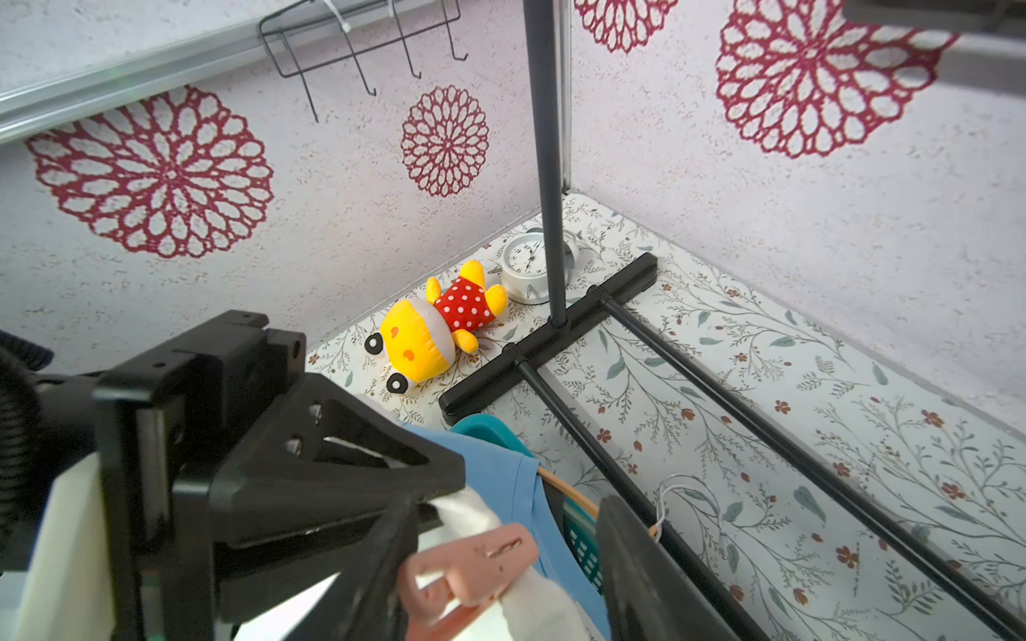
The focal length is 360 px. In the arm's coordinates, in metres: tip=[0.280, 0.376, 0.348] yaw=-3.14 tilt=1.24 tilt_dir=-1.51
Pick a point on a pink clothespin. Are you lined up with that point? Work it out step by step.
Pink clothespin: pixel (482, 562)
Going straight down, the gripper lands at: (527, 553)
Gap right in the image ~ -0.013 m
Gap up in the image ~ -0.005 m
Image right, in the arm's axes = (cos(yaw), sin(yaw)) = (cos(-3.14), sin(-3.14)) = (-1.000, -0.002)
Image up, in the arm's axes = (-sin(yaw), cos(yaw)) = (0.002, -1.000)
Move = gap right * image right + gap up * image up = -0.013 * (-1.000, -0.002) + (-0.005) * (0.002, -1.000) = (0.013, 0.005) m
Goal = tip + move = (0.280, 0.376) + (0.013, 0.005) = (0.293, 0.381) m
Length of the move = sqrt(0.013**2 + 0.005**2) = 0.014 m
Lined up (within 0.02 m)? 0.014 < 0.02, so yes
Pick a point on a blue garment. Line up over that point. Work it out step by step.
Blue garment: pixel (504, 477)
Going straight down, the gripper lands at: (527, 553)
Gap right in the image ~ -0.039 m
Gap up in the image ~ 0.088 m
Image right, in the arm's axes = (cos(yaw), sin(yaw)) = (cos(-3.14), sin(-3.14)) = (-1.000, -0.002)
Image up, in the arm's axes = (-sin(yaw), cos(yaw)) = (0.002, -1.000)
Move = gap right * image right + gap up * image up = -0.039 * (-1.000, -0.002) + 0.088 * (0.002, -1.000) = (0.039, -0.088) m
Goal = tip + move = (0.280, 0.376) + (0.039, -0.088) = (0.319, 0.288) m
Length of the move = sqrt(0.039**2 + (-0.088)**2) = 0.096 m
Lined up to begin with (within 0.02 m)? 0.096 >= 0.02, so no
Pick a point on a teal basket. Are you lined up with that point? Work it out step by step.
Teal basket: pixel (479, 425)
Going straight down, the gripper lands at: (527, 553)
Gap right in the image ~ -0.069 m
Gap up in the image ~ 0.145 m
Image right, in the arm's axes = (cos(yaw), sin(yaw)) = (cos(-3.14), sin(-3.14)) = (-1.000, -0.002)
Image up, in the arm's axes = (-sin(yaw), cos(yaw)) = (0.002, -1.000)
Move = gap right * image right + gap up * image up = -0.069 * (-1.000, -0.002) + 0.145 * (0.002, -1.000) = (0.069, -0.145) m
Goal = tip + move = (0.280, 0.376) + (0.069, -0.145) = (0.349, 0.231) m
Length of the move = sqrt(0.069**2 + (-0.145)**2) = 0.161 m
Lined up (within 0.02 m)? 0.161 >= 0.02, so no
